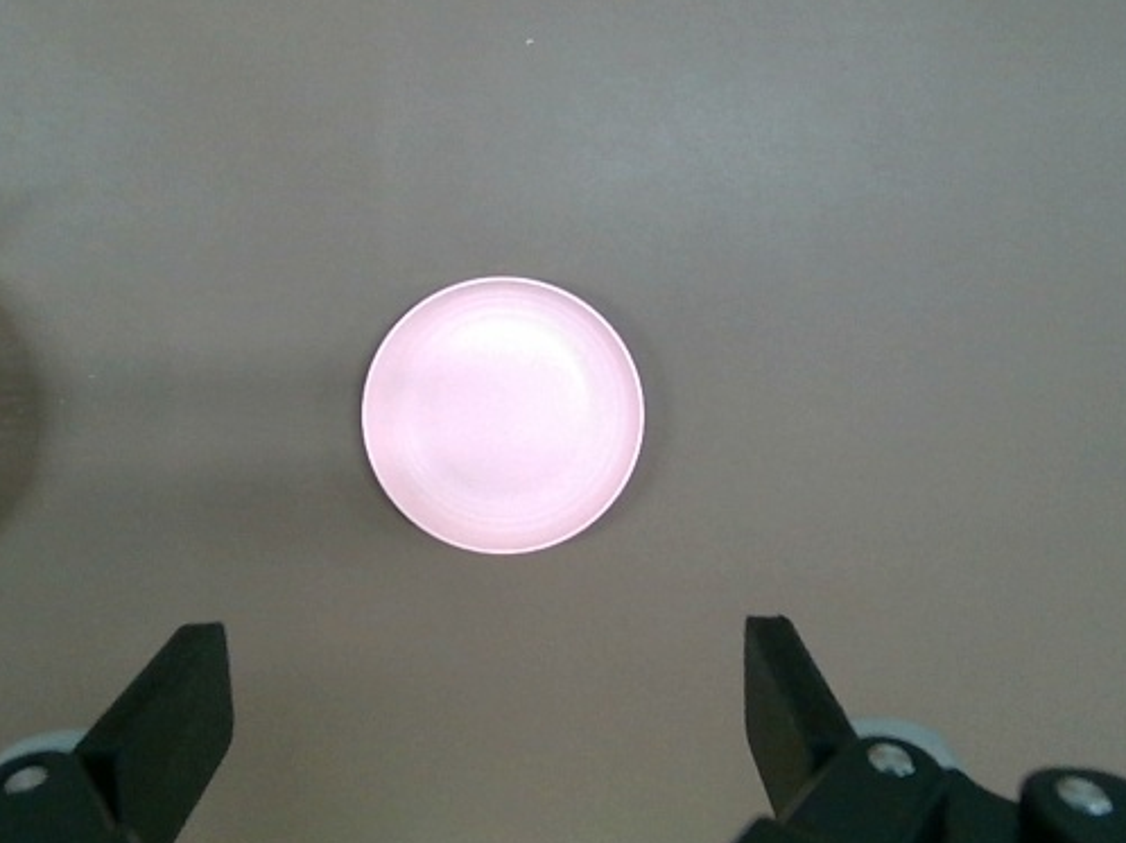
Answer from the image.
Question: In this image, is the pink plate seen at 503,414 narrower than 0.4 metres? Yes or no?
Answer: yes

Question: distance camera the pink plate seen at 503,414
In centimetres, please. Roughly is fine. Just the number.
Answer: 63

